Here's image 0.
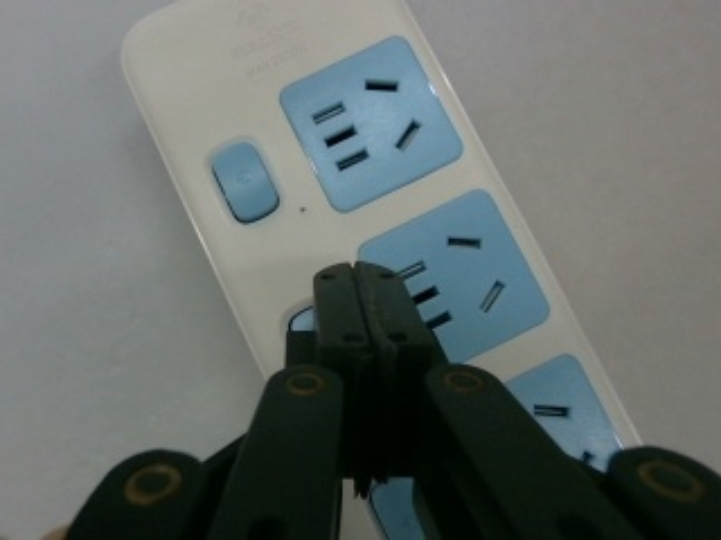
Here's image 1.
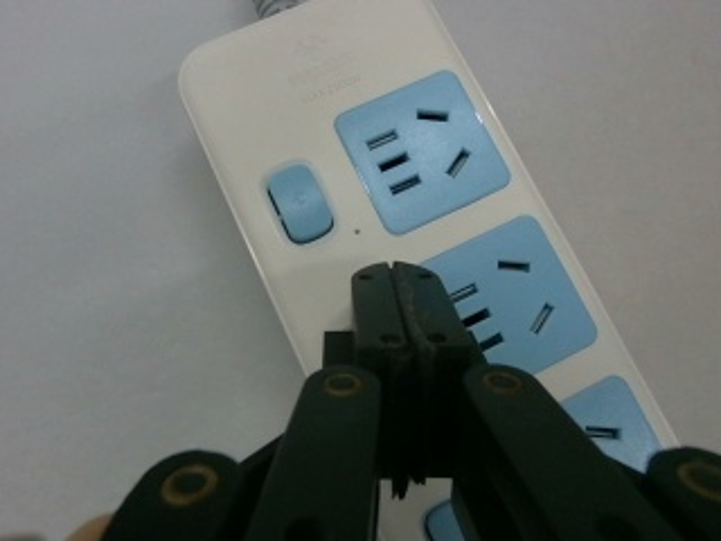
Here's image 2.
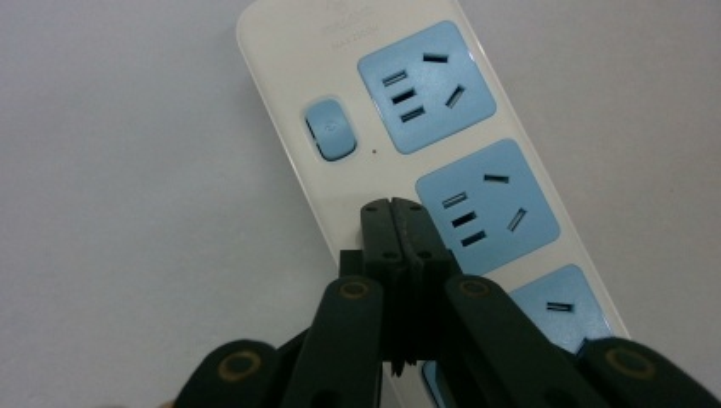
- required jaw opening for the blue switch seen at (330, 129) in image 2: 12 mm.
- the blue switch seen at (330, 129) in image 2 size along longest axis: 18 mm.
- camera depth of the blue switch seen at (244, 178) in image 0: 114 mm.
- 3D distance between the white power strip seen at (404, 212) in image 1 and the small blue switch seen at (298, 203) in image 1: 25 mm.
